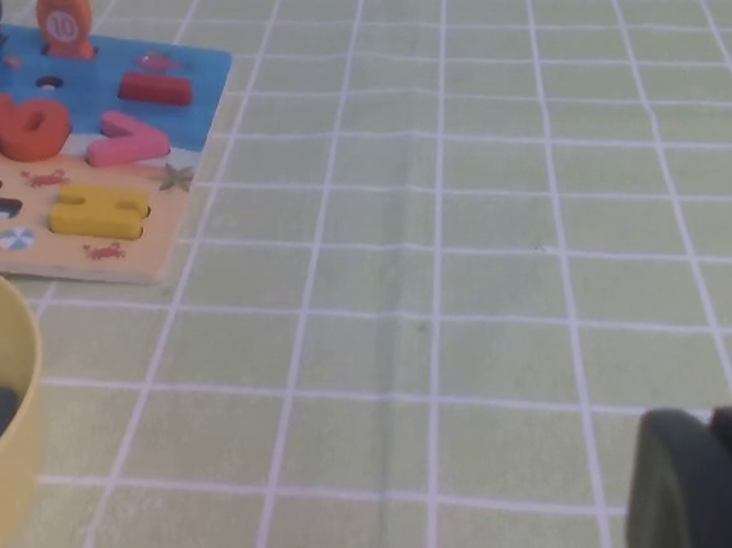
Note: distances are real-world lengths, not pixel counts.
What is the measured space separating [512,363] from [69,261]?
7.10 inches

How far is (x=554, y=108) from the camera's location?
1.495 feet

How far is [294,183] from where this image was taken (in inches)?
16.31

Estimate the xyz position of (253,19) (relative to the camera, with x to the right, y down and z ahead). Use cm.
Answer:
(-6.6, -14.9, 54.4)

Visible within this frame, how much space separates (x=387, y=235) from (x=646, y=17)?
24.4 cm

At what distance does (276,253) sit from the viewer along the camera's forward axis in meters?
0.376

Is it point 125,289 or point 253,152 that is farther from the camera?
point 253,152

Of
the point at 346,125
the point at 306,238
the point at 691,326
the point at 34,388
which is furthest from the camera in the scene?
the point at 346,125

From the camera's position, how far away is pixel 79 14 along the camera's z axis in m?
0.485

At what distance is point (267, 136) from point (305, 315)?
0.131 meters

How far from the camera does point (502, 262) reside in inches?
14.39

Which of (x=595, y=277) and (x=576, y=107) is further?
(x=576, y=107)

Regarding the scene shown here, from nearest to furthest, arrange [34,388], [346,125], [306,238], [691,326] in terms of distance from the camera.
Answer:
[34,388], [691,326], [306,238], [346,125]

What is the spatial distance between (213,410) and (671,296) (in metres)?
0.173

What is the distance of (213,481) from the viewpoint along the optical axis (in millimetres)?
286

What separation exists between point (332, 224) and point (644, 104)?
0.571ft

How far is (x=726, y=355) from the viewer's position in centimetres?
32.0

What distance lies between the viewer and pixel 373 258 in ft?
1.218

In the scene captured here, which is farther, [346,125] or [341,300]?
[346,125]

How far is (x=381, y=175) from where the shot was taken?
41.7 centimetres

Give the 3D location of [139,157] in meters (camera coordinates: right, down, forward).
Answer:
(-0.104, -0.054, 0.423)

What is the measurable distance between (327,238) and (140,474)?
13.4 centimetres

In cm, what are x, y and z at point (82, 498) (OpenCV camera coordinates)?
(-8.8, 7.0, 28.3)
